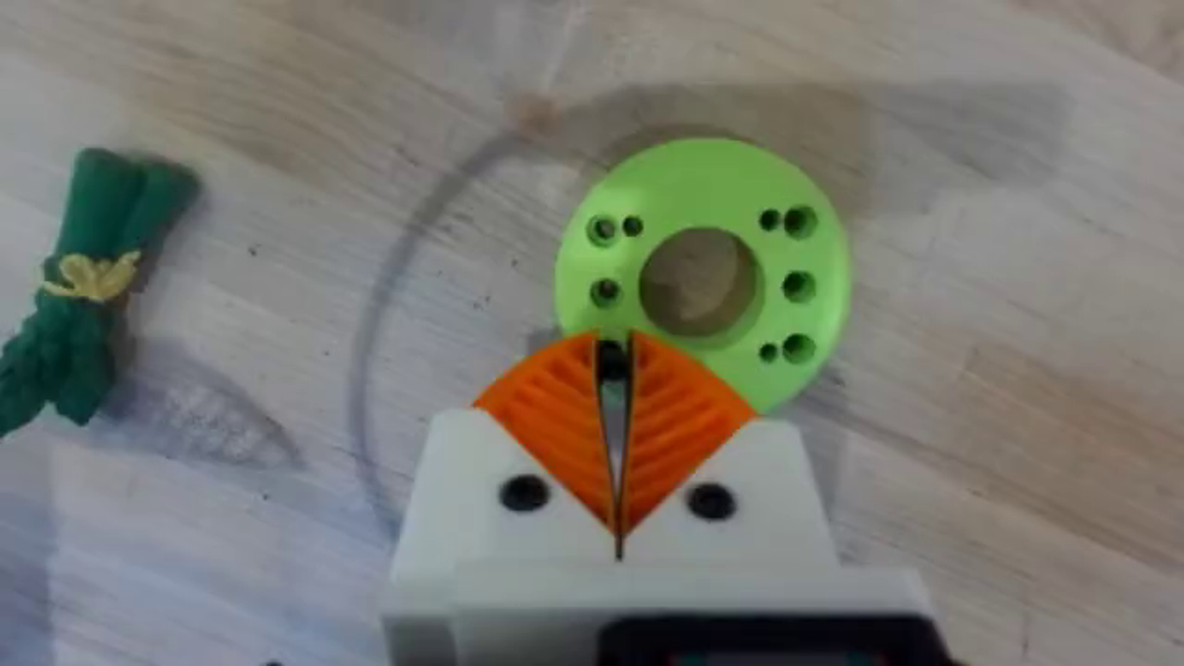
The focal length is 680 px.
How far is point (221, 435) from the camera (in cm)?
24.2
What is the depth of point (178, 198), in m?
0.219
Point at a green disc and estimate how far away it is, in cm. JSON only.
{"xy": [696, 184], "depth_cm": 19.9}
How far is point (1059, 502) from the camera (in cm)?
23.6
